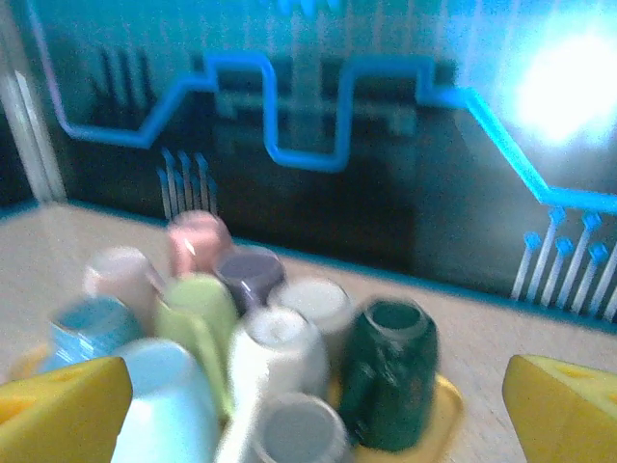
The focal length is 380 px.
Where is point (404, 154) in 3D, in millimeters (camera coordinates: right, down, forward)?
(128, -109, 511)

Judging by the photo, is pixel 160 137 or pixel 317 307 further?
pixel 160 137

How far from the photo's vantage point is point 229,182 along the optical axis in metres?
0.644

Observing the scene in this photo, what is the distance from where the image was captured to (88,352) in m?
0.286

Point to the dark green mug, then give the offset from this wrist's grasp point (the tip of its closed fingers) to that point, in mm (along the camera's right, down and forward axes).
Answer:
(390, 385), offset (61, 80, 195)

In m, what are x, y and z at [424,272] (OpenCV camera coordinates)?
(0.173, 0.056, 0.569)

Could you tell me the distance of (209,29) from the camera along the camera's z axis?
21.63 inches

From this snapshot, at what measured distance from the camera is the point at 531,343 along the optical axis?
0.439 m

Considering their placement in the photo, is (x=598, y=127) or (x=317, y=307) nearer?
(x=317, y=307)

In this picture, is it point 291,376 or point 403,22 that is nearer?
point 291,376

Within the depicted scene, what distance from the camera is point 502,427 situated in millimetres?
339

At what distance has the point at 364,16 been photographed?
1.521ft

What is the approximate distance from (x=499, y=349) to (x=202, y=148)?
52.9cm

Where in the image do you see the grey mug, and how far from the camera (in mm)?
(294, 429), 221 mm

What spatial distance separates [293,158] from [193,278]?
287mm

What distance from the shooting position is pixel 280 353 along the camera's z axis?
270 mm

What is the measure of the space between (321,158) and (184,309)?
1.066 feet

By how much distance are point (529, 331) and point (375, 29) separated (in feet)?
1.370

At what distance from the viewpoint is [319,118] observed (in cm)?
53.8
